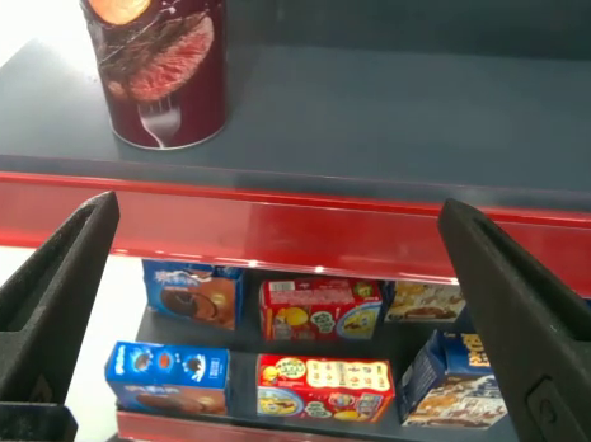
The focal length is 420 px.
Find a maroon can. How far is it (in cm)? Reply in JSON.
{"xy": [159, 37], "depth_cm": 18.1}
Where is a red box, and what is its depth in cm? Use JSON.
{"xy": [319, 388], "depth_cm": 47.6}
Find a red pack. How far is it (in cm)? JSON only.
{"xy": [314, 309], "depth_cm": 55.6}
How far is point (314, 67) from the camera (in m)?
0.275
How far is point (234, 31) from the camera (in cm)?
31.1
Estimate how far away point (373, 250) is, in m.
0.212
